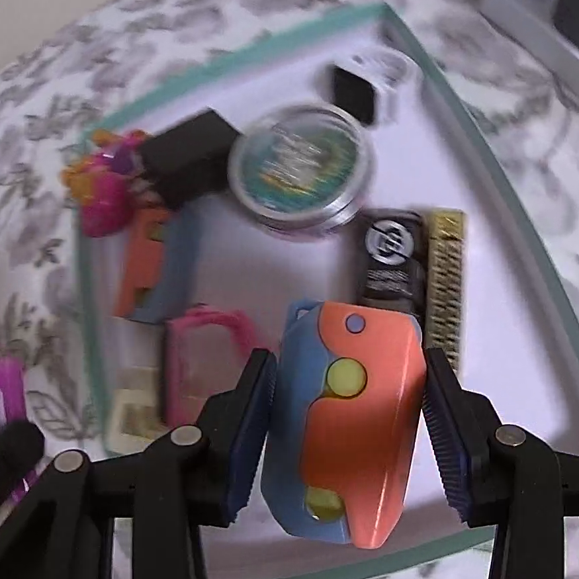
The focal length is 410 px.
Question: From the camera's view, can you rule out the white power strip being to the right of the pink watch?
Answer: no

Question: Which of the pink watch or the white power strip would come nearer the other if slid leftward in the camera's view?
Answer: the white power strip

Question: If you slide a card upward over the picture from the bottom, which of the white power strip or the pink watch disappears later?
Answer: the white power strip

